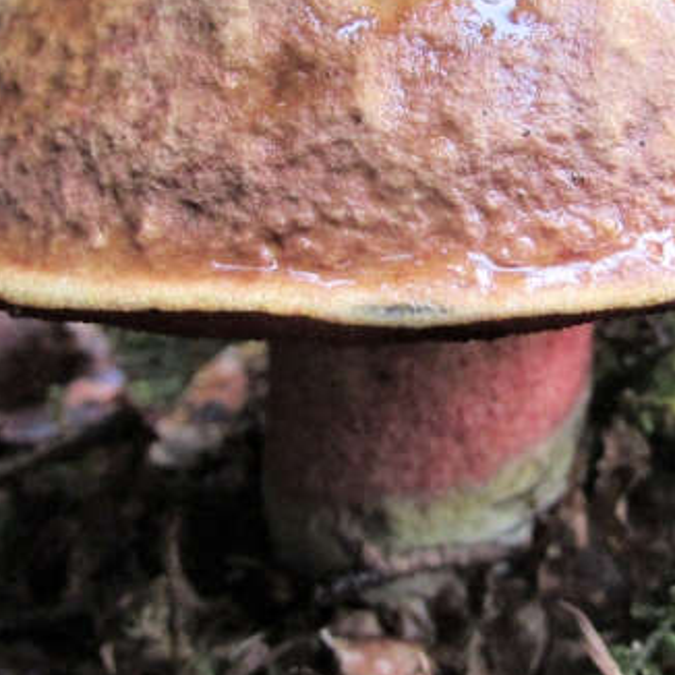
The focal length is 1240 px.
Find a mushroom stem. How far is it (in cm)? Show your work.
Pixel: (417, 442)
Endpoints: (263, 483), (587, 396)
Apparent size = sqrt((587 - 263)^2 + (483 - 396)^2) = 335 px
Physical size: about 4.0 cm
Distance from the camera = focal length * physical size / apparent size = 1240 * 4.0 / 335 = 14.8 cm
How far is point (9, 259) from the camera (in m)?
0.109
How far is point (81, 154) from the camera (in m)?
0.110
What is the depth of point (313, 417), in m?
0.146
